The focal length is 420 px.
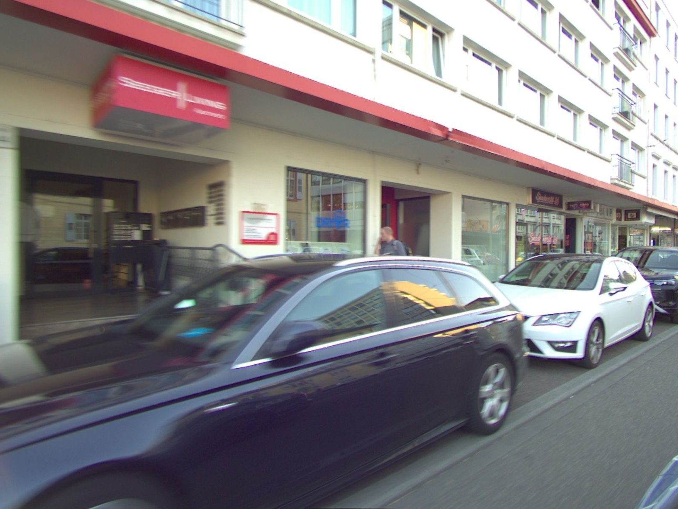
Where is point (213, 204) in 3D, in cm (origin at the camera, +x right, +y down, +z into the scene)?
(-209, -80, 704)

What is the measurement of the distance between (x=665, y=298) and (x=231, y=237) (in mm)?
8781

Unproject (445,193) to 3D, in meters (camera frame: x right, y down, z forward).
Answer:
(2.70, -1.50, 10.64)

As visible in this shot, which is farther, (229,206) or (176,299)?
(229,206)

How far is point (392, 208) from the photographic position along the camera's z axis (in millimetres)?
11827

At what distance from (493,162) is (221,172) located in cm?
644

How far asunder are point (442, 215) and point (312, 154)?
451 cm

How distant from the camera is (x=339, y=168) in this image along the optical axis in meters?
7.97

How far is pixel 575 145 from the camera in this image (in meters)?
15.5

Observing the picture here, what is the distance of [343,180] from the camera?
29.9ft

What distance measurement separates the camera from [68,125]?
5.15 metres

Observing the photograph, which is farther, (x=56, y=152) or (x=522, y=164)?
(x=522, y=164)

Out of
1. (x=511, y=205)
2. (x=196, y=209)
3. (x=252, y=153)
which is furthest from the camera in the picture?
(x=511, y=205)

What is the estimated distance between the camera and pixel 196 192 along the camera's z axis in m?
7.55

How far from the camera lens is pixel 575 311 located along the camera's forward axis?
205 inches

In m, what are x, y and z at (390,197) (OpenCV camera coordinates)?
(1.43, -1.54, 11.78)

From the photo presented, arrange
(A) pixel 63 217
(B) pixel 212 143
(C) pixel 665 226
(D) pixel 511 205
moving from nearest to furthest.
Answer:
(B) pixel 212 143 < (D) pixel 511 205 < (A) pixel 63 217 < (C) pixel 665 226

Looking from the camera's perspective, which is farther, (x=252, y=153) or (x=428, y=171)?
(x=428, y=171)

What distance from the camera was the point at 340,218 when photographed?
320 inches

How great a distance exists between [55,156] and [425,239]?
9.70 meters

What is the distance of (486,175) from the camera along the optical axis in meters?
11.4

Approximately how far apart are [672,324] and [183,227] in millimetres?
9891

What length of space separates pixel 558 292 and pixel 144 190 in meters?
8.16
